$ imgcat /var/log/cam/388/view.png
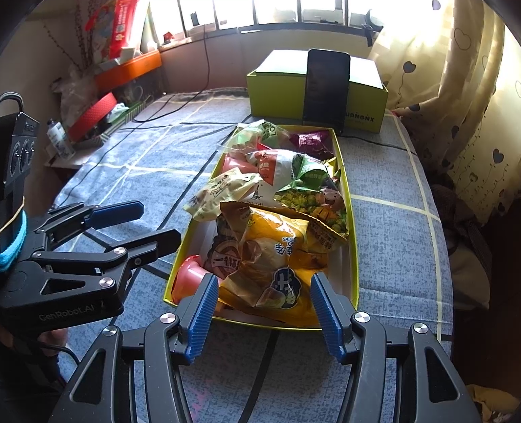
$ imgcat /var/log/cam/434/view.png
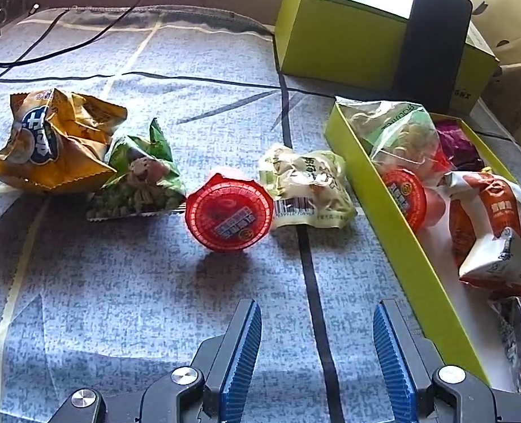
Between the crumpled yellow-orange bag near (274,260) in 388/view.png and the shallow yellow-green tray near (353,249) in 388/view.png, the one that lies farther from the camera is the shallow yellow-green tray.
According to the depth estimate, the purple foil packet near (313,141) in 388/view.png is 26.8 centimetres from the camera.
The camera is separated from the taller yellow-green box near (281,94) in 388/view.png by 36.1 centimetres.
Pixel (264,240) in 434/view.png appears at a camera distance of 20.8 centimetres.
